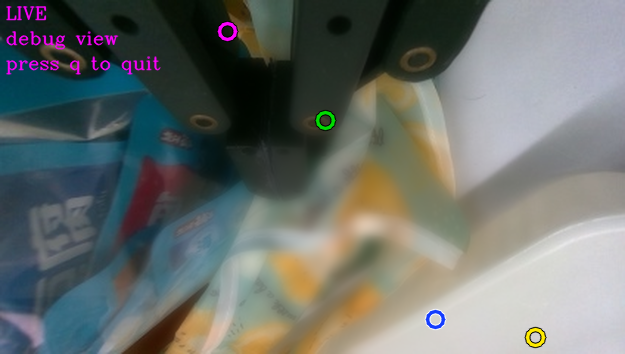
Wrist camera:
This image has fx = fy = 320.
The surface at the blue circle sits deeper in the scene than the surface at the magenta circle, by 0.071 metres.
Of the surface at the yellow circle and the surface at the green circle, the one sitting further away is the surface at the yellow circle.
